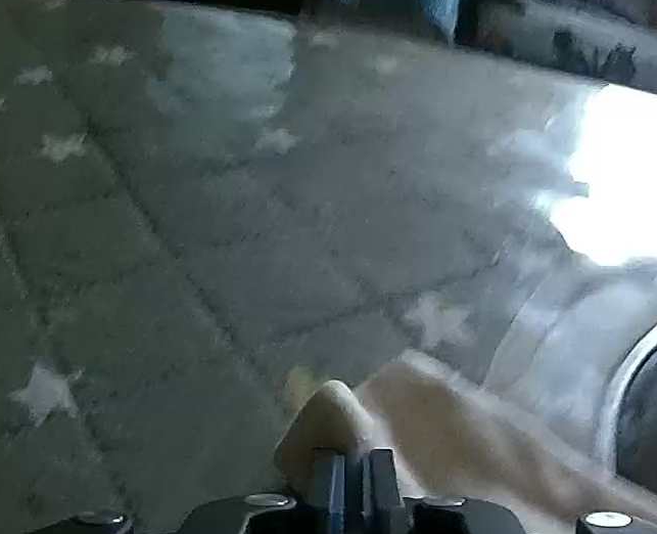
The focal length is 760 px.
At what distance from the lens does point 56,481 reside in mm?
195

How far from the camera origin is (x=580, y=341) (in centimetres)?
26.7

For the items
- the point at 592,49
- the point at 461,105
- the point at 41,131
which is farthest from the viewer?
the point at 592,49

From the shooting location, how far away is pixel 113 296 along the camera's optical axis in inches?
10.30

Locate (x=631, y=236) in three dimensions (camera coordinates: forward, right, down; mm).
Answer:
(334, 140, -14)

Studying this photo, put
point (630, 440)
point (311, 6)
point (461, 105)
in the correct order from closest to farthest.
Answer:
point (630, 440), point (461, 105), point (311, 6)

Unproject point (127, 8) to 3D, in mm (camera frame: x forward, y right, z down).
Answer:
(525, -148, -189)

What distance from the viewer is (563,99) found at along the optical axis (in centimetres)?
46.6

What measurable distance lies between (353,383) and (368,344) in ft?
0.067

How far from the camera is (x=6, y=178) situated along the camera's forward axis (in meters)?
0.320

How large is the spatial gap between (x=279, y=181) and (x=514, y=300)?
0.387ft

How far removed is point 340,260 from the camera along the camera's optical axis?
294 millimetres

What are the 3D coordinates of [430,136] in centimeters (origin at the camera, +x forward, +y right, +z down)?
(39.1, 5.3, -6.8)

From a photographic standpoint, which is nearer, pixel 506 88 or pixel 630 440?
pixel 630 440

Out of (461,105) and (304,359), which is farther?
(461,105)

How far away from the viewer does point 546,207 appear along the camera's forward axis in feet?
1.130

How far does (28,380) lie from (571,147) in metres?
0.308

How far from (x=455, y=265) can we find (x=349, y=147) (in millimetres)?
102

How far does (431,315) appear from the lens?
272 mm

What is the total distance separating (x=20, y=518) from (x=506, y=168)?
281mm

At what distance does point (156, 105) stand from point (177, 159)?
0.059 metres

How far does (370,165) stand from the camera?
35.9 centimetres

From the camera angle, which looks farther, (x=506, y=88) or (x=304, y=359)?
(x=506, y=88)
